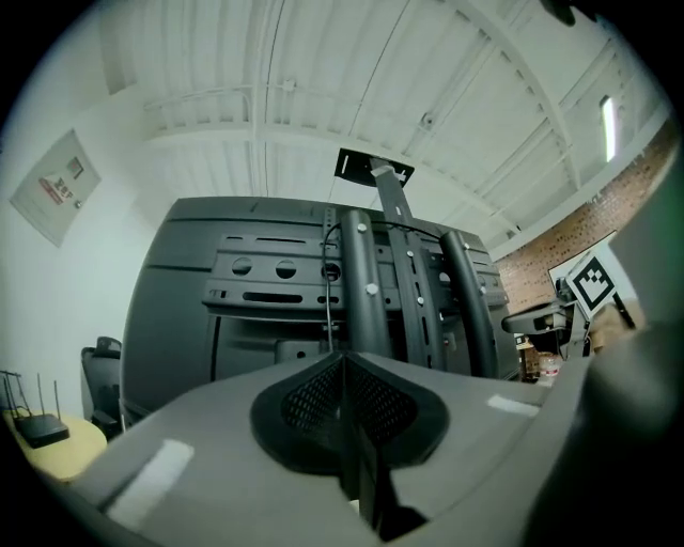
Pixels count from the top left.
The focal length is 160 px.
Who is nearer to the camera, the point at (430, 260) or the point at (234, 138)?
The point at (430, 260)

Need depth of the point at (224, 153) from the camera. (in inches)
45.6 inches

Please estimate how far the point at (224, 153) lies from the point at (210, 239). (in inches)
64.3 inches

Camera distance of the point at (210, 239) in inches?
12.0 inches

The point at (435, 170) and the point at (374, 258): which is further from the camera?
The point at (435, 170)

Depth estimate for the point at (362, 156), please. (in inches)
16.6 inches

